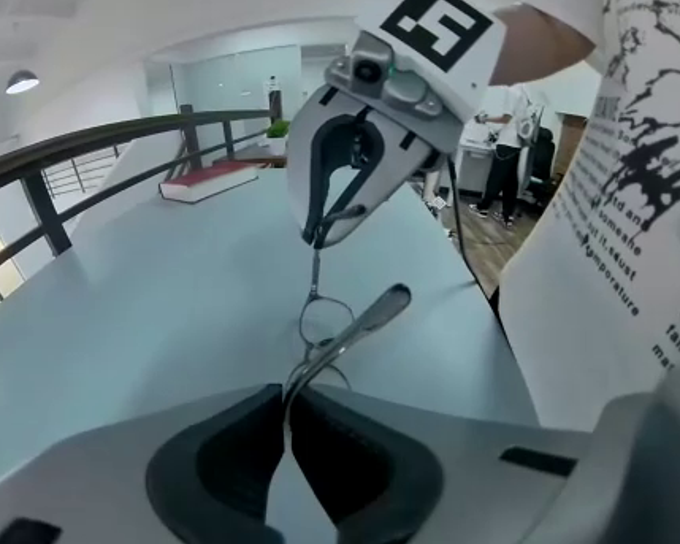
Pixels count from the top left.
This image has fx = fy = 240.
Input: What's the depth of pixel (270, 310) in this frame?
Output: 26.7 centimeters
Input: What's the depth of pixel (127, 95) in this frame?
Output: 260.7 centimeters
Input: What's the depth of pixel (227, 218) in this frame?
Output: 47.7 centimeters
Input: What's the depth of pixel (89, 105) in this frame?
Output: 228.5 centimeters
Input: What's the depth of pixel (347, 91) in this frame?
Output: 14.6 centimeters
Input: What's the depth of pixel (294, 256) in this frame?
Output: 36.5 centimeters
